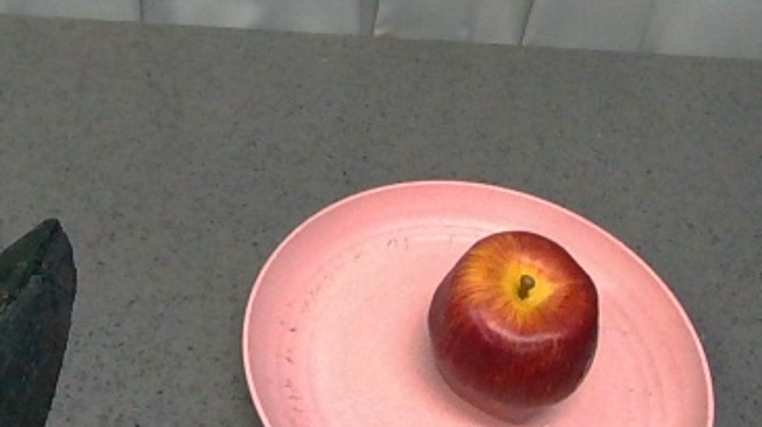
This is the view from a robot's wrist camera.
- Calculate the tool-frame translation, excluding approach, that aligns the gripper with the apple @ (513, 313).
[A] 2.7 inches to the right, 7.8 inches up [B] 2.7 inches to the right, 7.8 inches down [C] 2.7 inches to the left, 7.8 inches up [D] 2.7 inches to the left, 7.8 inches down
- B
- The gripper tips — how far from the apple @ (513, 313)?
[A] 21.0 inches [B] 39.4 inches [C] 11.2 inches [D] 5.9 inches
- C
